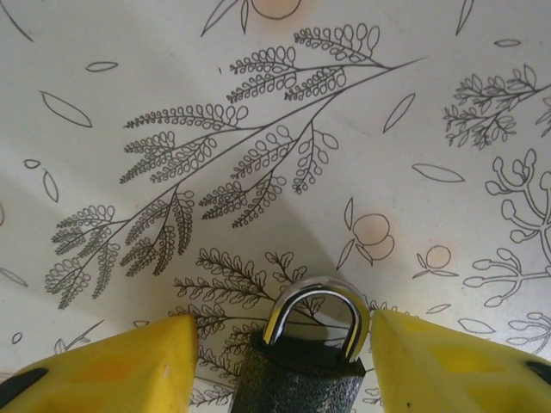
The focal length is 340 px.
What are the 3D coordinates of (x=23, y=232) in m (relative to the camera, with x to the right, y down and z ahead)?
(-0.067, 0.007, 0.087)

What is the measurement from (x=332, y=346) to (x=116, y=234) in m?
0.068

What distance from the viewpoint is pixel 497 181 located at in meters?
0.085

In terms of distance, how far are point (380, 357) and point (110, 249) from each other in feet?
0.250

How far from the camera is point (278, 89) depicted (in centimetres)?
7.8

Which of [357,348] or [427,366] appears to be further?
[357,348]

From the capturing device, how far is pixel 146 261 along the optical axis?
89 mm

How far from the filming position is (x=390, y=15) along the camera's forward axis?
7.4cm

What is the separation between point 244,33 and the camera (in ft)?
0.246

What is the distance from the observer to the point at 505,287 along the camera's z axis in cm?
9.3

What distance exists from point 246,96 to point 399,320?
66 mm

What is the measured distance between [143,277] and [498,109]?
0.328 feet

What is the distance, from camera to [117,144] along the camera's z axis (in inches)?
3.20

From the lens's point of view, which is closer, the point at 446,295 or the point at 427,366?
the point at 427,366

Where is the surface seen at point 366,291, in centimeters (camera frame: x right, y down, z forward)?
(2.4, 2.3, 9.2)

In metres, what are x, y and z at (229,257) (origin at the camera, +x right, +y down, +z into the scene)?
(-0.013, 0.013, 0.089)

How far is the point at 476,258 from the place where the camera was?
9.0 centimetres

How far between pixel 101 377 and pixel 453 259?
0.088 metres

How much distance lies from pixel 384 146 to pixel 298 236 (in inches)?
1.22

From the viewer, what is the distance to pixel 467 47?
76 millimetres
